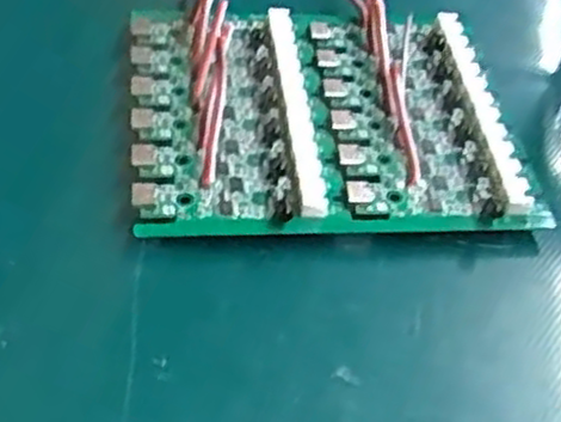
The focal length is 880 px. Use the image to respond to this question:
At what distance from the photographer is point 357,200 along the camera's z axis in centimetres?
26.2

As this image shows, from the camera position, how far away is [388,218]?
25.9cm

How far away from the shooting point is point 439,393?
22.6 centimetres

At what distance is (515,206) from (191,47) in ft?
0.40

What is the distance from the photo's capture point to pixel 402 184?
0.871ft

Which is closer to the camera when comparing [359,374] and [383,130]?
[359,374]

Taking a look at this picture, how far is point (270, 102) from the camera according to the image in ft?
0.93

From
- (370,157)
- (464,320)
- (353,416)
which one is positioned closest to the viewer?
(353,416)

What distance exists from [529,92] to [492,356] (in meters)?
0.14

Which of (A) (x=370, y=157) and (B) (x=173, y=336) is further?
(A) (x=370, y=157)

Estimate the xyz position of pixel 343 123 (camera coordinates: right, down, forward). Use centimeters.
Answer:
(2.0, -2.8, 28.2)

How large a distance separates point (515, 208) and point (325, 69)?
0.09 meters

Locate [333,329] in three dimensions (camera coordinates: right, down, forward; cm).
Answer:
(1.4, 3.2, 23.7)

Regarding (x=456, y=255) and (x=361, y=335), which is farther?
(x=456, y=255)

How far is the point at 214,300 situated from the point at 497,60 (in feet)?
0.48

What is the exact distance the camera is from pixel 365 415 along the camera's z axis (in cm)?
22.1

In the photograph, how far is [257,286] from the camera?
0.814 feet

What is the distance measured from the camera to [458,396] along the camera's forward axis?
8.89 inches

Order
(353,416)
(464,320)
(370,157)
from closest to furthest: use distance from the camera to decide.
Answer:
1. (353,416)
2. (464,320)
3. (370,157)

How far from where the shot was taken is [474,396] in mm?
226

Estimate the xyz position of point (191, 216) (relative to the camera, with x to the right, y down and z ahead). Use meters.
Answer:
(-0.026, 0.002, 0.252)

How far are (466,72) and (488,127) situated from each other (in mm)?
28

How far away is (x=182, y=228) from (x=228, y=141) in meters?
0.04
